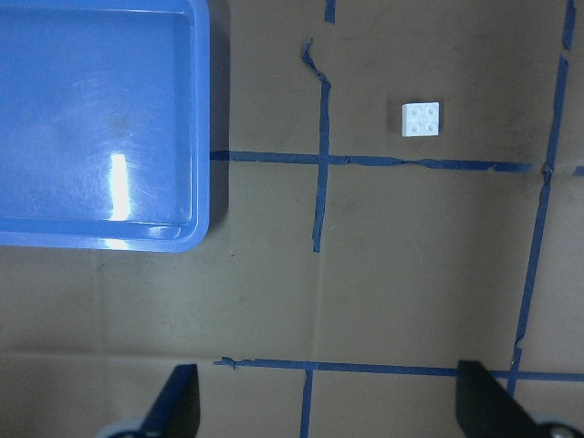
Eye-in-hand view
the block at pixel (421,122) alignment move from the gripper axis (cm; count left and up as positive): [-11.3, 12.3]
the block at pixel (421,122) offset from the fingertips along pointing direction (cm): 27.4
